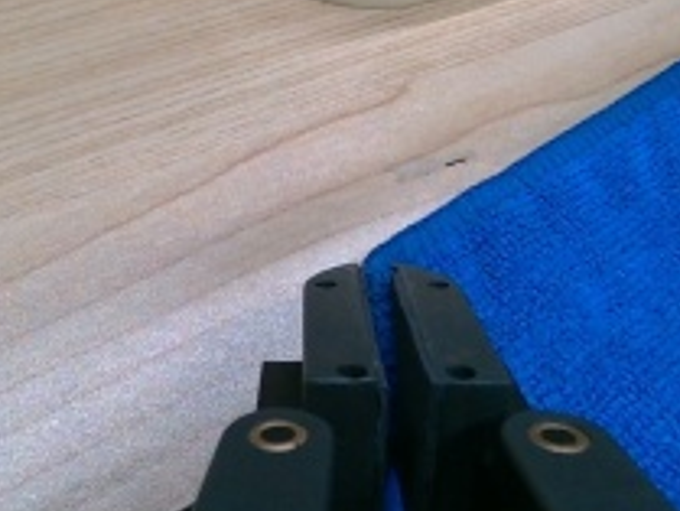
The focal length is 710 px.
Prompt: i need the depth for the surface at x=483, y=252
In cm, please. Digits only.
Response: 13.2

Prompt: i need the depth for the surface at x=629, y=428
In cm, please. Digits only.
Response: 10.2

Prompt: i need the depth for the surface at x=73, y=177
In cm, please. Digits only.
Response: 12.1

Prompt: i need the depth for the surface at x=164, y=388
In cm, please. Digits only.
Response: 10.4

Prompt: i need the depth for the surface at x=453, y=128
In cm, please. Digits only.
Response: 14.8

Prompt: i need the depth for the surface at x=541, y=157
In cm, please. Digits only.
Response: 14.7

